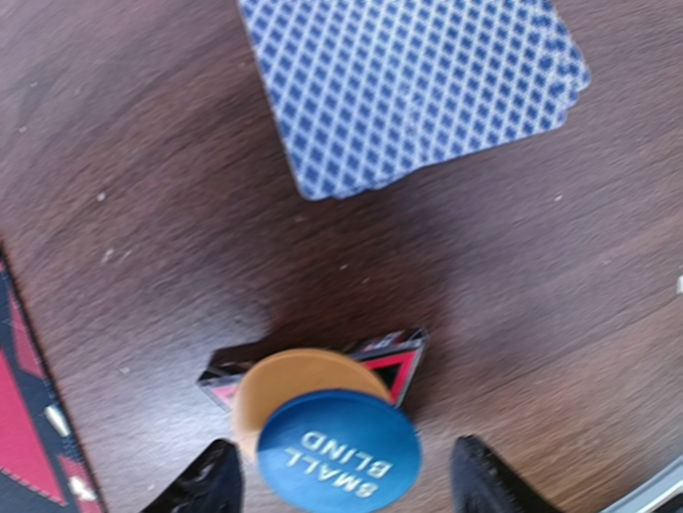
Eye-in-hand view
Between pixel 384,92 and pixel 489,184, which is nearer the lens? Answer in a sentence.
Pixel 384,92 is closest.
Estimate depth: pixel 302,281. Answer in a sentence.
The camera is 10.7 cm from pixel 302,281.
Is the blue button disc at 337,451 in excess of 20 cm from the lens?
No
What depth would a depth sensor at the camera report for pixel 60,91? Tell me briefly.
Estimated at 9.7 cm.
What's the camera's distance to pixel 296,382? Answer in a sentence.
The camera is 9.4 cm from pixel 296,382.
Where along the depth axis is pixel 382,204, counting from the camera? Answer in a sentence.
The depth is 10.3 cm.
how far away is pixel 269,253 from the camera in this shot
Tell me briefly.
Approximately 10.6 cm.
